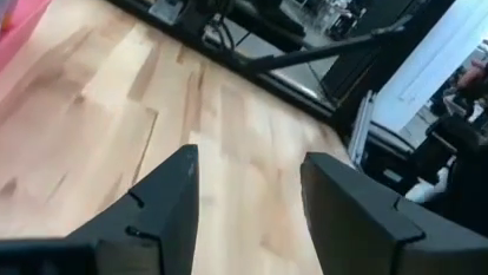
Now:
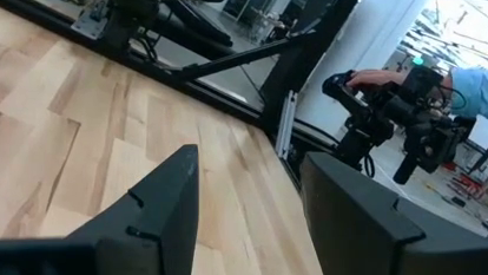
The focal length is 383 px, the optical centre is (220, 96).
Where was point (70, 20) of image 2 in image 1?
[147, 3]
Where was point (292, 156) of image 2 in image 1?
[364, 160]
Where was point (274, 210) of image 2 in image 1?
hidden
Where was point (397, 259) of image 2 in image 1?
on the gripper
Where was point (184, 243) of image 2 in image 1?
on the gripper
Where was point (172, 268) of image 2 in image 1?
on the gripper
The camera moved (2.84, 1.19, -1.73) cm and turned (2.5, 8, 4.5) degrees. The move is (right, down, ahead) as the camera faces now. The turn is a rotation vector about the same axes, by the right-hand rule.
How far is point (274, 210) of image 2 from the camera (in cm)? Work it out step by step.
In image 1: hidden, so can't triangulate
Depth by eye ≈ 42.6 cm
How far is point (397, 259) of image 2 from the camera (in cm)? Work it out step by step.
In image 1: it moves with the camera, so can't triangulate
Depth by eye ≈ 6.1 cm
